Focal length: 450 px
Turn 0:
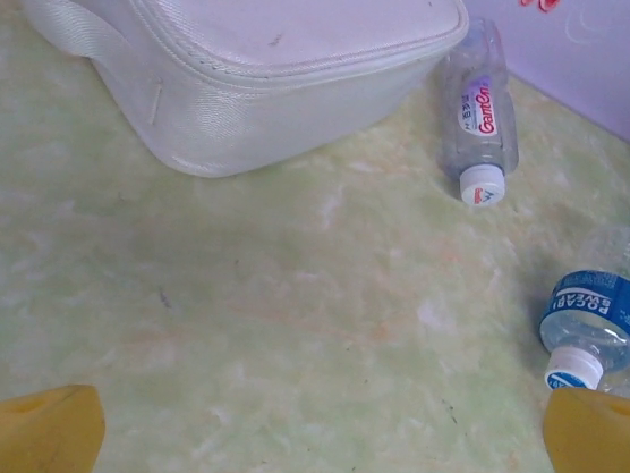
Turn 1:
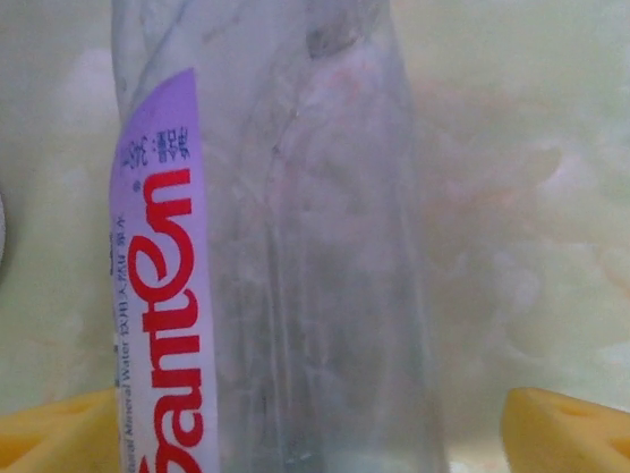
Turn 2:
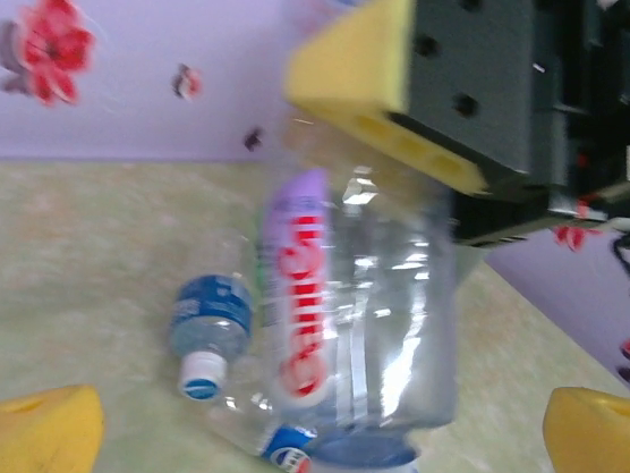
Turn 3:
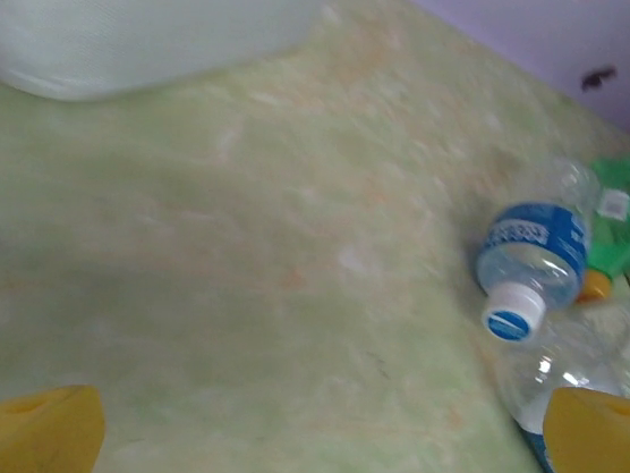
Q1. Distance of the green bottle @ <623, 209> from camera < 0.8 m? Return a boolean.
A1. true

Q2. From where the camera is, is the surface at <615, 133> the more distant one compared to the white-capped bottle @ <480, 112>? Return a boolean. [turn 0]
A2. true

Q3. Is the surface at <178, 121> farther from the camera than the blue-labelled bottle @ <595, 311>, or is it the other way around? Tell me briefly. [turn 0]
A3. Farther: the blue-labelled bottle @ <595, 311>

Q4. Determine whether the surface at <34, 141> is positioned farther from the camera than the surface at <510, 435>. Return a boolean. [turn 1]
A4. true

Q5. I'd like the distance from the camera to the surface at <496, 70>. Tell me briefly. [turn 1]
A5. 0.123 m.

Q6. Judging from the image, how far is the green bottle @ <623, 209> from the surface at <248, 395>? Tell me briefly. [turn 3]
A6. That's roughly 0.326 m.

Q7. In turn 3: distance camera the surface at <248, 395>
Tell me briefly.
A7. It's 0.199 m away.

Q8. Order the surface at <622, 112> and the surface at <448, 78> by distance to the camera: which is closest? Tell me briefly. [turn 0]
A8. Pretty sure it's the surface at <448, 78>.

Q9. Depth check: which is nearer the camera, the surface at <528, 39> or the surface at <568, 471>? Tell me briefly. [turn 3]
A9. The surface at <568, 471>, it seems.

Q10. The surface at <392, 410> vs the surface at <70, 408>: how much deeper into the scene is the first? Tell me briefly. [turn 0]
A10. Approximately 0.179 m.

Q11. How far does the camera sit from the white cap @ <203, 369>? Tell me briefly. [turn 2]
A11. Roughly 0.308 m from the viewpoint.

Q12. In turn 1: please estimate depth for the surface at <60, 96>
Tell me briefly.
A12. Depth: 0.114 m.

